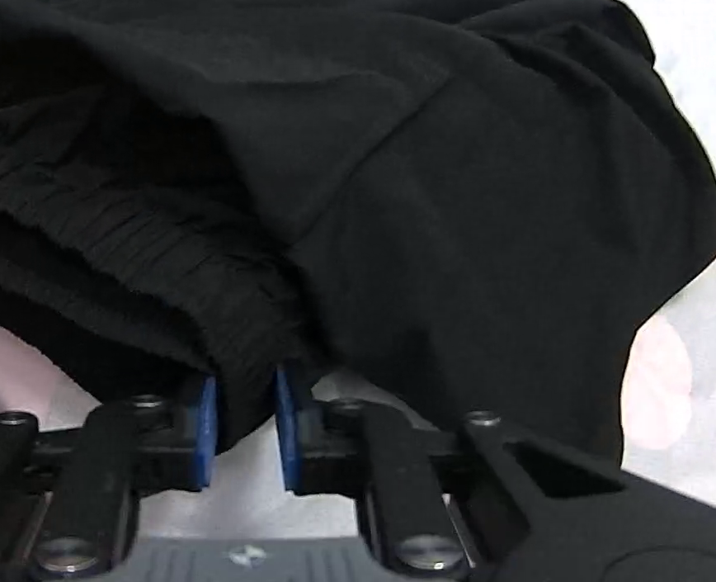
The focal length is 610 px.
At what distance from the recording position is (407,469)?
80 mm

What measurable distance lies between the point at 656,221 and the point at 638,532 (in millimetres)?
225

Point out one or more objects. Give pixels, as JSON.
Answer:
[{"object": "waistband", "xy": [113, 234]}, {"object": "garment", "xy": [343, 68]}]

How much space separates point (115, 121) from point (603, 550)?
145mm

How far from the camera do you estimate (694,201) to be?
27.4 centimetres

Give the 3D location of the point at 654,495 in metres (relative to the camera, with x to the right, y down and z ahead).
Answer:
(0.038, 0.026, 0.069)

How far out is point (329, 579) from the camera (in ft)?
0.183

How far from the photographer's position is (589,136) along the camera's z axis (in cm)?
23.9

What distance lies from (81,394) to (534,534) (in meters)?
0.161

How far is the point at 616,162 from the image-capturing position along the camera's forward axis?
242 millimetres

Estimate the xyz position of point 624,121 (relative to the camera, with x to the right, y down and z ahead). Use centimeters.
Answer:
(11.5, -6.7, 23.8)

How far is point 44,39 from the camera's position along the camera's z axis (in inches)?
5.25

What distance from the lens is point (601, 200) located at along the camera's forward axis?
243 millimetres

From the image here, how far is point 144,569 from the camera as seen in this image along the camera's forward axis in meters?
0.054
